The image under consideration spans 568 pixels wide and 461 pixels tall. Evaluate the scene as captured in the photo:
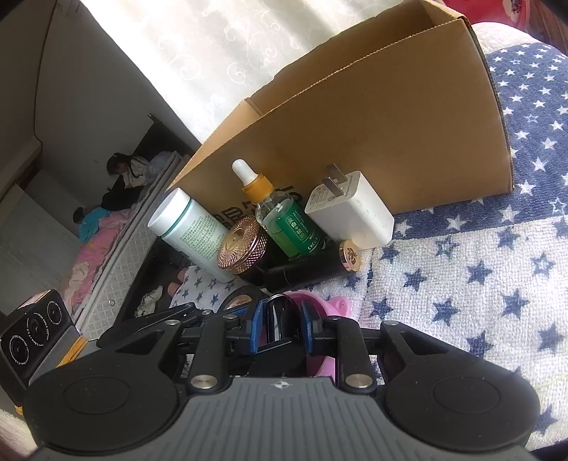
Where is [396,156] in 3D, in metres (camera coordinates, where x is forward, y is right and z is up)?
(0.135, 0.064, 0.047)

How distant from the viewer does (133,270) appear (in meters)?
1.593

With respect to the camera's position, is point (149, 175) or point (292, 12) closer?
point (292, 12)

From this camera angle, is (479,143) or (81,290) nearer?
(479,143)

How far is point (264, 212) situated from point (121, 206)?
2.401 m

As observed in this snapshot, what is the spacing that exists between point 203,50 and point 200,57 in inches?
0.88

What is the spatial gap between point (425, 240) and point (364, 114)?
0.262ft

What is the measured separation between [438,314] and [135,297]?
1.905 meters

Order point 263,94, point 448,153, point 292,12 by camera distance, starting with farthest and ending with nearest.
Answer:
1. point 292,12
2. point 263,94
3. point 448,153

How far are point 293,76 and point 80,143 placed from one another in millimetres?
3168

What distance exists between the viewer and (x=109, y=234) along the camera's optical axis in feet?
5.878

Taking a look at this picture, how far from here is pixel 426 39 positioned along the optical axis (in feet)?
0.244

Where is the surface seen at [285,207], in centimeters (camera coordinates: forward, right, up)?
(18.4, 0.3, 2.3)

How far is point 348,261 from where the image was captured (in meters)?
0.160

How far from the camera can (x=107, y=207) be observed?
2056 mm

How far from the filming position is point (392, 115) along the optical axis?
114 mm

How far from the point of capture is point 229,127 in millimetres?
335

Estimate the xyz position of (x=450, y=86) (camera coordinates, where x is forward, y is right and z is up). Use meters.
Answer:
(0.087, 0.076, 0.070)

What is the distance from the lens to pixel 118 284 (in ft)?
4.888

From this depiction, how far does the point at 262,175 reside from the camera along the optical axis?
17.9cm

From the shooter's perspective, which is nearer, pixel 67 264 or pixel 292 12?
pixel 292 12

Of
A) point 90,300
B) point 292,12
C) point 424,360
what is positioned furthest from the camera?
point 90,300

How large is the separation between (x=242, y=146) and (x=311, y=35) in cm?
83.7
